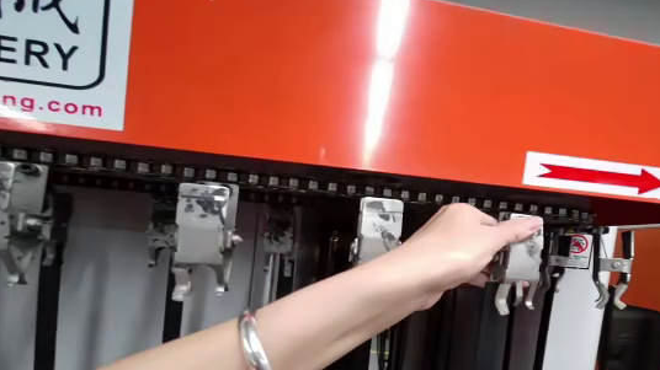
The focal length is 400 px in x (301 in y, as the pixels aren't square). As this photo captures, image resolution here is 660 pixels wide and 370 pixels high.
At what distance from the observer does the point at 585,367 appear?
1.555ft

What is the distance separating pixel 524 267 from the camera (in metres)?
0.239

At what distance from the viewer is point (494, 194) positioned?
11.44 inches

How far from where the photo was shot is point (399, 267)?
0.191 metres

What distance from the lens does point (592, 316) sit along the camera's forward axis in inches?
18.89

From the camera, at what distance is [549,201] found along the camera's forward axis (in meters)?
0.287

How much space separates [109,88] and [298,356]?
0.736ft

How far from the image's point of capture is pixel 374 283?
0.602 feet

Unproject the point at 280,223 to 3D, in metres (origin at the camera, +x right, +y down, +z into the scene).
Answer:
(-0.048, 0.053, 0.419)

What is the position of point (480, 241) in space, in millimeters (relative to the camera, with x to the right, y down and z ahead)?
(81, 38, 201)

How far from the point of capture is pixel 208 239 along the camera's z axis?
24.7 centimetres

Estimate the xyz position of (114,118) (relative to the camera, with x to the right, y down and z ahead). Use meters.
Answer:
(-0.116, -0.044, 0.275)

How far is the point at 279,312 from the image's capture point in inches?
7.04
